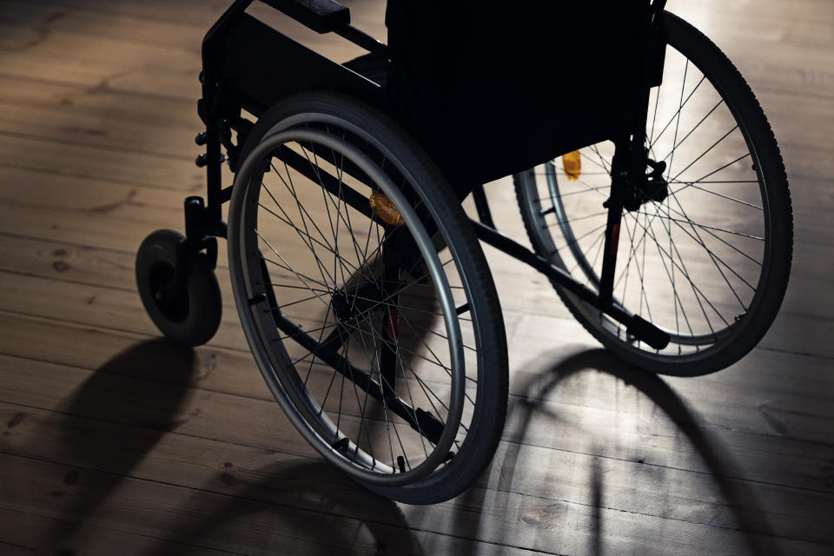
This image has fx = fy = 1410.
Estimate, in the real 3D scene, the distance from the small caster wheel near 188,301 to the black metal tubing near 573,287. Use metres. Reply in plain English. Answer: Straight-line distance, the small caster wheel near 188,301 to the black metal tubing near 573,287: 0.66 m.
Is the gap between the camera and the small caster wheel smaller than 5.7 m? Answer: Yes.
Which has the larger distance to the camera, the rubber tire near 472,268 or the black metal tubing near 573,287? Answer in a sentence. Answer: Of the rubber tire near 472,268 and the black metal tubing near 573,287, the more distant from the viewpoint is the black metal tubing.
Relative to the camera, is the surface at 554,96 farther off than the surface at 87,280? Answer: No.
